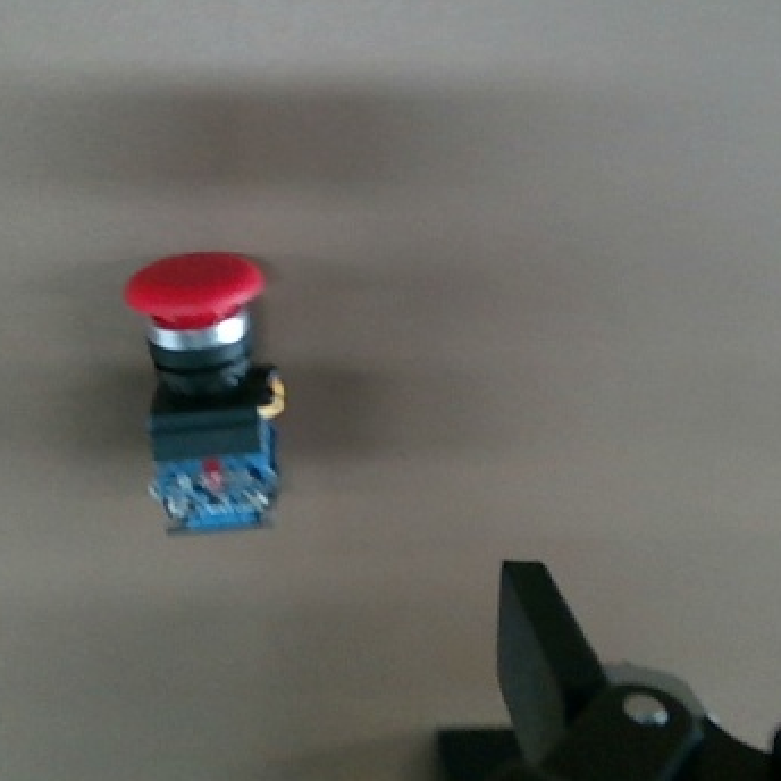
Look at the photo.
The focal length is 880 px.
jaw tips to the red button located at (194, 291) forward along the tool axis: 3.2 inches
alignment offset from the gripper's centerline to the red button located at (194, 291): 0.8 inches to the left, 1.7 inches up
